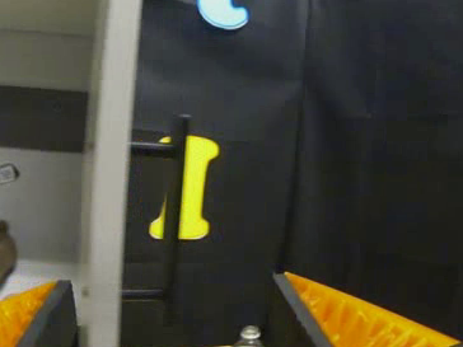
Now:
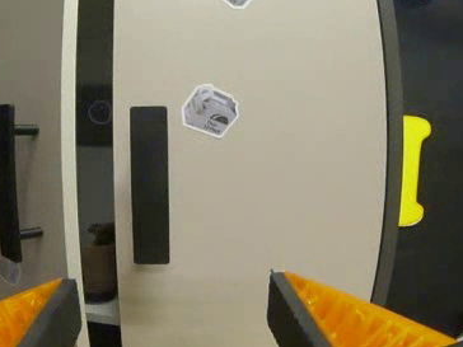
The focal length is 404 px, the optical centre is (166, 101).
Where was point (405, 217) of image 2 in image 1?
[187, 231]
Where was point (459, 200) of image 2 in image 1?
[245, 219]
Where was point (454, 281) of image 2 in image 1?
[246, 296]
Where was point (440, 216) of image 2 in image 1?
[225, 233]
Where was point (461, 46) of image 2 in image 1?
[259, 76]
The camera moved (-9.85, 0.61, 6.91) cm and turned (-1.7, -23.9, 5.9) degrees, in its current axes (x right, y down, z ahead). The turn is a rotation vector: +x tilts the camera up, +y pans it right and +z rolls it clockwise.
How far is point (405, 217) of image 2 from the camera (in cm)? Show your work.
In image 1: (187, 231)
Lens distortion: too large to triangulate
Estimated depth ≈ 91.5 cm
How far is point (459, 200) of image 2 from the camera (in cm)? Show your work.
In image 1: (245, 219)
Lens distortion: too large to triangulate
Estimated depth ≈ 87.8 cm
